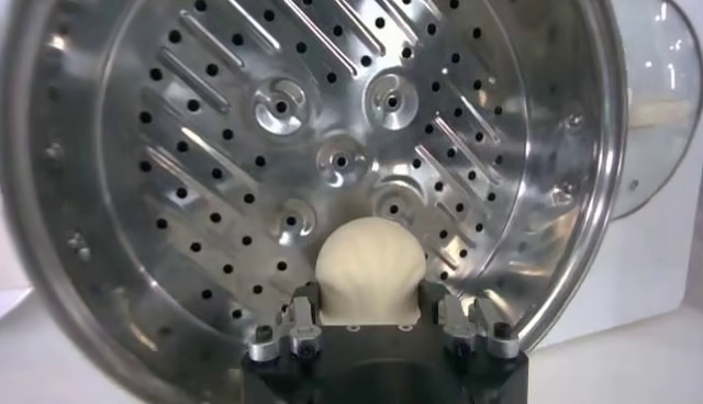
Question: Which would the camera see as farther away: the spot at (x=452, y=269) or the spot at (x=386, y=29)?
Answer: The spot at (x=452, y=269)

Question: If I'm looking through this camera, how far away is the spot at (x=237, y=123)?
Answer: 21.6 cm

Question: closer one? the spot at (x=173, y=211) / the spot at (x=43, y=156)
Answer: The spot at (x=43, y=156)

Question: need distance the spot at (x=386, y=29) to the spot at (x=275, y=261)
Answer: 16.5 cm

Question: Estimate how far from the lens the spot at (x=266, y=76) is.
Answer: 21.4 cm

